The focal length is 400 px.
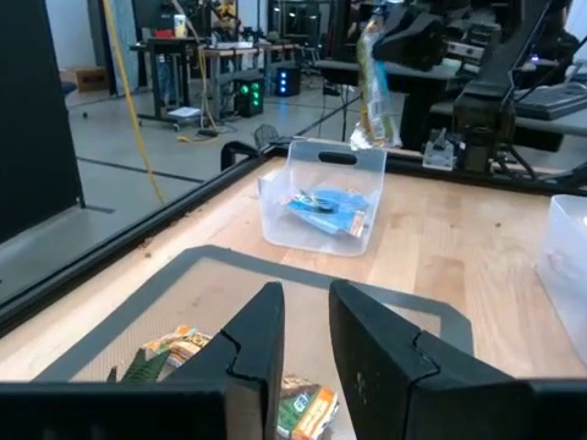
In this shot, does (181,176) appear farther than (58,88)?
Yes

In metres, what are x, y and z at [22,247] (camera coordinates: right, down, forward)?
(-1.434, 0.145, 1.981)

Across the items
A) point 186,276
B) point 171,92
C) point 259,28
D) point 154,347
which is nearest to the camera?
point 154,347

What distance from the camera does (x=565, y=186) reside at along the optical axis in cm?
65.9

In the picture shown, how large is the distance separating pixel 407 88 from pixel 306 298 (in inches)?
34.52

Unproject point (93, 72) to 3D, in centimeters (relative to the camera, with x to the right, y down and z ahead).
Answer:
(-286.1, -210.6, 544.9)

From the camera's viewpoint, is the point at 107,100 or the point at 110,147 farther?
the point at 107,100

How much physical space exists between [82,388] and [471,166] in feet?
2.452

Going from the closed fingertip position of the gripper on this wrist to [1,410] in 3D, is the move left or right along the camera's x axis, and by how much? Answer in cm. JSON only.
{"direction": "left", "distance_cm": 2.9}

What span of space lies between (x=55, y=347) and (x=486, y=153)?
679 millimetres

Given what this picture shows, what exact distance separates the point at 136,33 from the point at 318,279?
4950 mm

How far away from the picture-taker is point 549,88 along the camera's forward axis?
3.778ft

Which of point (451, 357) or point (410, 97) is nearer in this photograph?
point (451, 357)

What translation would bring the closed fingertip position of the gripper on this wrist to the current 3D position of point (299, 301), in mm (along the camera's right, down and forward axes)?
(2, 57, 265)

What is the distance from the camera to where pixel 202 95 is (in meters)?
4.644

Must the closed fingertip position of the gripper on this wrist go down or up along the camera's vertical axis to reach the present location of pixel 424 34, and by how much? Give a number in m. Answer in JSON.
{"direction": "up", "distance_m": 0.223}

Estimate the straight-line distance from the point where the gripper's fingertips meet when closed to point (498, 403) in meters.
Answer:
0.071

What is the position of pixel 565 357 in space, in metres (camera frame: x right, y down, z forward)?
(0.219, 0.111, 0.331)

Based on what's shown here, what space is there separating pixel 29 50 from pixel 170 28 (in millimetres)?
2396

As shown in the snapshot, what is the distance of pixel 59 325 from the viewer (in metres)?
0.319

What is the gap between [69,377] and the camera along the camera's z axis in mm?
273

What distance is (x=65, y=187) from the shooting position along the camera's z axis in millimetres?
2326

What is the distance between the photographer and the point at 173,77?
4.588 meters

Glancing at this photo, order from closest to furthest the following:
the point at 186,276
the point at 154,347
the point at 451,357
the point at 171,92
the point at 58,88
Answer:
1. the point at 451,357
2. the point at 154,347
3. the point at 186,276
4. the point at 58,88
5. the point at 171,92

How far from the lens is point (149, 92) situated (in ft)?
18.292

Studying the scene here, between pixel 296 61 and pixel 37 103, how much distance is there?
170.38 inches

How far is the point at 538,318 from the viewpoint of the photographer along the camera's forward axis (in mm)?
375
